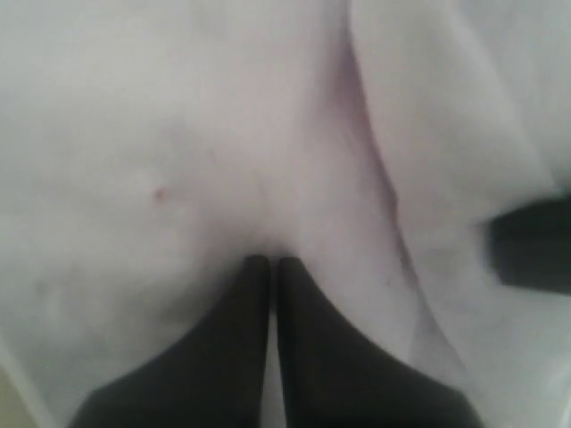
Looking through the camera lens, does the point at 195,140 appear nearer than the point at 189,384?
No

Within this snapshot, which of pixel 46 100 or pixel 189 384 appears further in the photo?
pixel 46 100

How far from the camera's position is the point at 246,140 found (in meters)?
0.125

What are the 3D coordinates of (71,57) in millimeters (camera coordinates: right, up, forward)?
(-48, 31, 101)

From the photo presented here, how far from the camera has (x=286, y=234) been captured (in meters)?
0.132

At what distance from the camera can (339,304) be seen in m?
0.143

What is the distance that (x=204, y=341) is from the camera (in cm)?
7.7

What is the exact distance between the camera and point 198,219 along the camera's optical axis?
0.117m

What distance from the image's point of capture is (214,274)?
4.69 inches

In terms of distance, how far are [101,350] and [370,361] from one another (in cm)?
7.0

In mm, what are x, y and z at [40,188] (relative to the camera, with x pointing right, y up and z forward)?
(-53, 1, 98)

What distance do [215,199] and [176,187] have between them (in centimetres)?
1.1

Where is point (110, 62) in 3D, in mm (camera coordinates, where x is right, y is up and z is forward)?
(-41, 31, 105)

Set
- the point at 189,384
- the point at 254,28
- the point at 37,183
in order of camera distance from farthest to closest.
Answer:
the point at 254,28
the point at 37,183
the point at 189,384

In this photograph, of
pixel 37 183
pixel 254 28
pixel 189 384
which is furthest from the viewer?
pixel 254 28

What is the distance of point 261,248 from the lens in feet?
0.418

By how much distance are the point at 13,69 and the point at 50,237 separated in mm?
37

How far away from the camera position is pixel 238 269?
123 mm

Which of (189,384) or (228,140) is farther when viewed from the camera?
(228,140)

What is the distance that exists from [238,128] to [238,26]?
0.029m

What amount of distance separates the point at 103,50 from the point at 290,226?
0.068m

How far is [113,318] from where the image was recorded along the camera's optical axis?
0.105 meters
